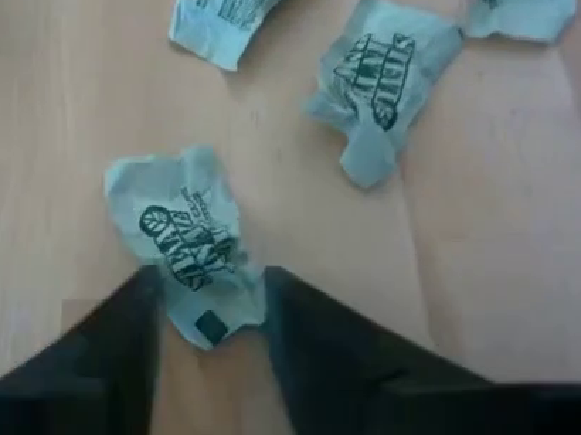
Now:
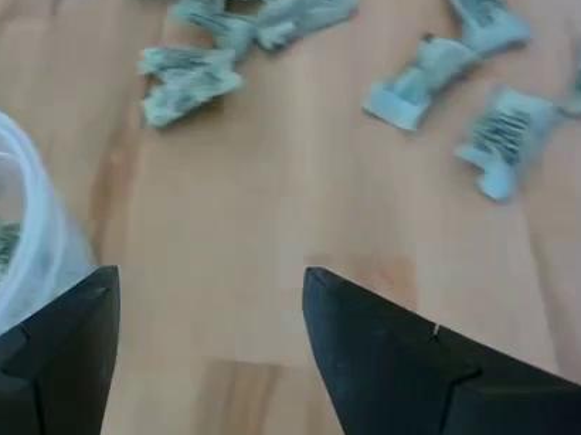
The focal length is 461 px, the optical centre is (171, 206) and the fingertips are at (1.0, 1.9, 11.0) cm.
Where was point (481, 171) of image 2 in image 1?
[342, 141]
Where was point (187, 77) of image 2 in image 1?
out of view
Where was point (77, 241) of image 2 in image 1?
out of view
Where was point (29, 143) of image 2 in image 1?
out of view
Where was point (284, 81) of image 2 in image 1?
out of view
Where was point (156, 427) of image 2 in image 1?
out of view
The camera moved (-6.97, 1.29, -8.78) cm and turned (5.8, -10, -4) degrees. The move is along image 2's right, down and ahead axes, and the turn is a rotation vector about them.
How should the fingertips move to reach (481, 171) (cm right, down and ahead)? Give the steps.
Same point in image 1: (342, 141)
Lens distortion: small, but the parallax is too slight for a reliable depth
Estimated depth ≈ 19.9 cm
Right of the camera = (x - centre x) · depth / focal length = (481 - 171) · 19.9 / 461 = 13.4 cm
Down from the camera = (y - centre y) · depth / focal length = (171 - 206) · 19.9 / 461 = -1.5 cm
From the fingertips = (right, down, depth) - fingertips = (13.4, -1.5, 19.9) - (1.0, 1.9, 11.0) = (12.4, -3.4, 8.9) cm
Would the fingertips close on that exact spot? no
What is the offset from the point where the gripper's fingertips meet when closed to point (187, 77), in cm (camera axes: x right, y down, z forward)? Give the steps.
Same point in image 1: out of view, so can't triangulate
Estimated depth ≈ 25.2 cm
Right of the camera = (x - centre x) · depth / focal length = (187 - 171) · 25.2 / 461 = 0.9 cm
Down from the camera = (y - centre y) · depth / focal length = (77 - 206) · 25.2 / 461 = -7.1 cm
From the fingertips = (right, down, depth) - fingertips = (0.9, -7.1, 25.2) - (1.0, 1.9, 11.0) = (-0.1, -9.0, 14.2) cm
Would the fingertips close on that exact spot? no
